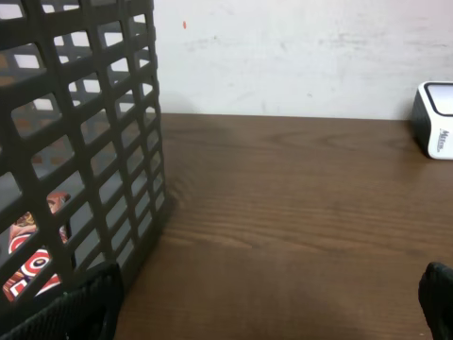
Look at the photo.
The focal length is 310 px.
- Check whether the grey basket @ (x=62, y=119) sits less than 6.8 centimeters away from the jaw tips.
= No.
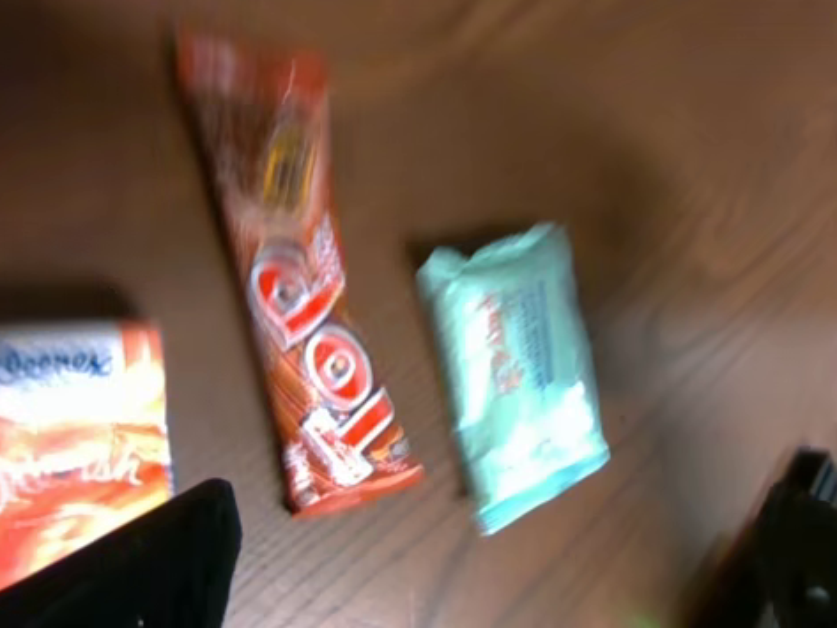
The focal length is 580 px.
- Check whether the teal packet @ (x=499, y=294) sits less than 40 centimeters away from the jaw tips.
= Yes.
